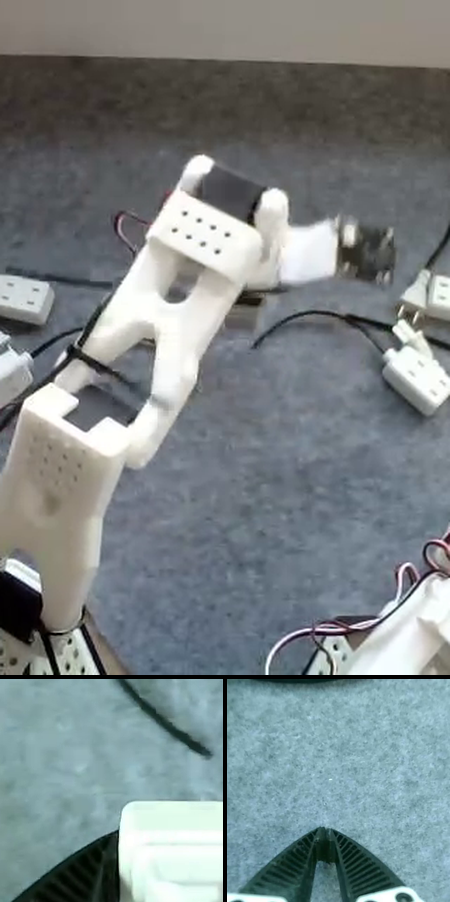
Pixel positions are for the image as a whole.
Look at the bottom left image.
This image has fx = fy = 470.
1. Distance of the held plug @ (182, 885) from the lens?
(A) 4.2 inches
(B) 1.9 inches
(A) 4.2 inches
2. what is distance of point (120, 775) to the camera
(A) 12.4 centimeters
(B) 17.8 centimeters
(B) 17.8 centimeters
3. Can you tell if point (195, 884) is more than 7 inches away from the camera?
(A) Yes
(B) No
(B) No
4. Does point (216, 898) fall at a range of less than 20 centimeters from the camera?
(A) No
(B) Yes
(B) Yes
